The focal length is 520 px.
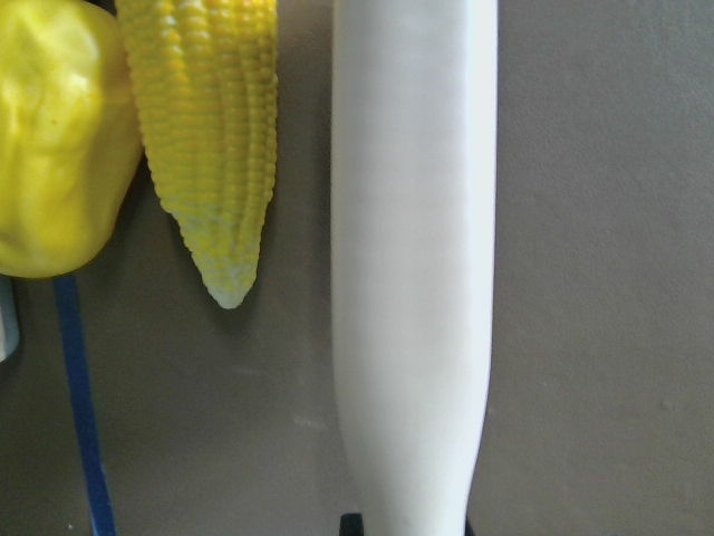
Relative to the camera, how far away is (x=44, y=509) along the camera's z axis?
8.93 inches

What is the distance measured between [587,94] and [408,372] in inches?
5.39

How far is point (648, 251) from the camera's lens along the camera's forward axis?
19.0 centimetres

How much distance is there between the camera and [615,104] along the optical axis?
183 mm

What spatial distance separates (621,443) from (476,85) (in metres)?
0.164

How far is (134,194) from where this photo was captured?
0.203 metres

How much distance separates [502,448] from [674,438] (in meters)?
0.065

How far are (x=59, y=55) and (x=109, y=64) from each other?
0.014m

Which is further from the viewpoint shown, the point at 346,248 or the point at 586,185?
the point at 586,185

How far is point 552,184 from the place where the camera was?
7.45 inches

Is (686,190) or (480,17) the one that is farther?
(686,190)

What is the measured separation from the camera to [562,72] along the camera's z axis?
0.183 metres

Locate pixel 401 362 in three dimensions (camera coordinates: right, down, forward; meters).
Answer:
(0.008, 0.019, 0.101)

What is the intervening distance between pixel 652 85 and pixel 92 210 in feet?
0.652

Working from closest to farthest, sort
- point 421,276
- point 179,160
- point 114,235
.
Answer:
point 421,276 → point 179,160 → point 114,235

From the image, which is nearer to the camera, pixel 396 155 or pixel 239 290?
pixel 396 155

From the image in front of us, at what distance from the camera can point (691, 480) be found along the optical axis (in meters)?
0.201

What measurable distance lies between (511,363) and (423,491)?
0.110m

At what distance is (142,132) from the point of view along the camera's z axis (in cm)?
16.2

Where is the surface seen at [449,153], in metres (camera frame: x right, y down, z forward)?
(0.018, -0.022, 0.100)

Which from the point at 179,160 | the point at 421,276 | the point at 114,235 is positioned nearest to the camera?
the point at 421,276

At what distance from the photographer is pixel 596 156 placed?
0.612ft

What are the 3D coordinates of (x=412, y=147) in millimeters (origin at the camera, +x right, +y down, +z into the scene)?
(10, -23, 100)
